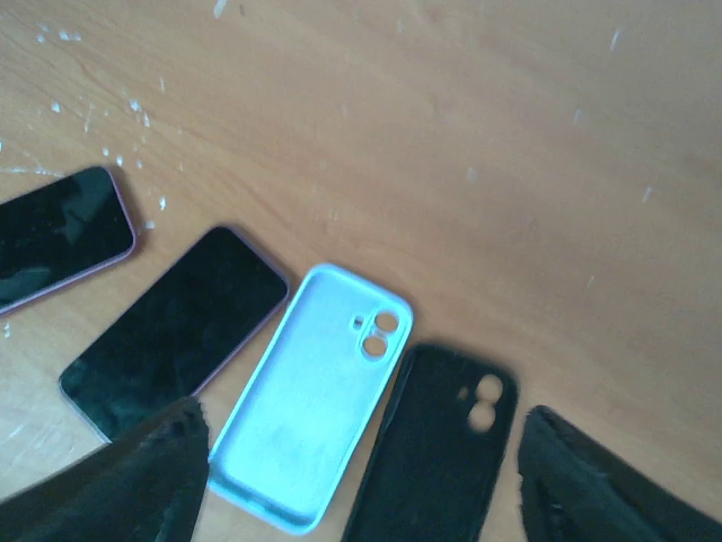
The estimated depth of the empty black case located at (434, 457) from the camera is 0.272 m.
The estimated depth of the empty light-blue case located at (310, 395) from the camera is 0.278 m.
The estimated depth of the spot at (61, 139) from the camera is 0.310 m.
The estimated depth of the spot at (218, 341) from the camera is 0.279 m.
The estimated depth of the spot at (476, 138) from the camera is 0.325 m.
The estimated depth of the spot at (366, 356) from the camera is 0.286 m.
